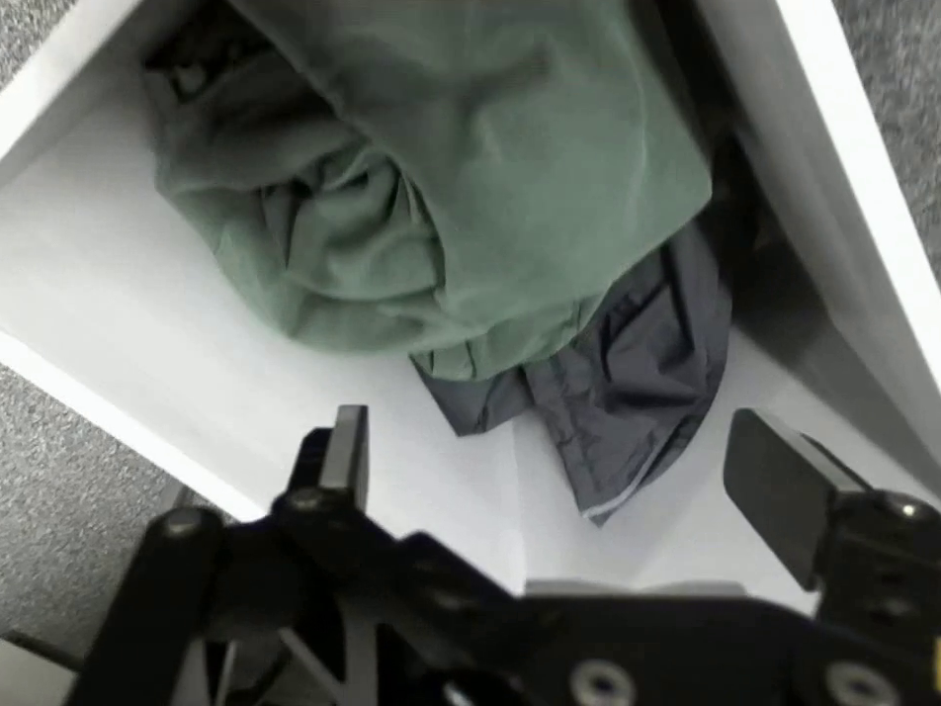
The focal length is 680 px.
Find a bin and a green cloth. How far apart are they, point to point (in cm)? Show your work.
Bin: at (39, 249), depth ≈ 38.9 cm
Green cloth: at (434, 163), depth ≈ 37.9 cm
Gap in the image plane ≈ 23.2 cm
Depth gap = 38.9 - 37.9 = 1.0 cm
Distance = sqrt(gap in the image plane^2 + depth gap^2) = sqrt(23.2^2 + 1.0^2) = 23.2 cm
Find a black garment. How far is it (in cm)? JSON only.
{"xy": [623, 391], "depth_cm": 64.3}
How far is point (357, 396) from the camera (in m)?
0.586
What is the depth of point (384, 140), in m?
0.384
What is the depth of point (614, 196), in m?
0.394
